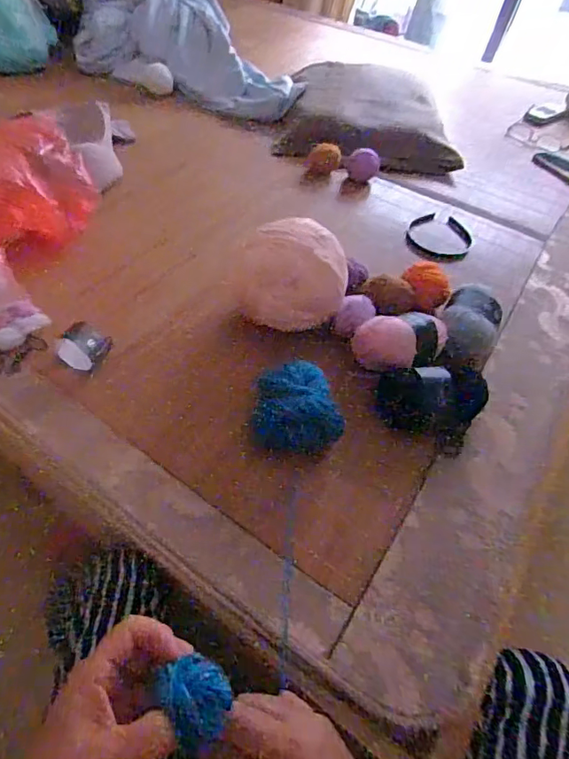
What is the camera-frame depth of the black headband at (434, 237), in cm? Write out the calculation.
Edges: (404, 237), (471, 237)
Actual size across the view: about 11.7 cm
Apparent size = 471 - 404 = 67 px
Focal length: about 500 px
Depth = focal length * actual size / apparent size = 500 * 11.7 / 67 = 87.3 cm
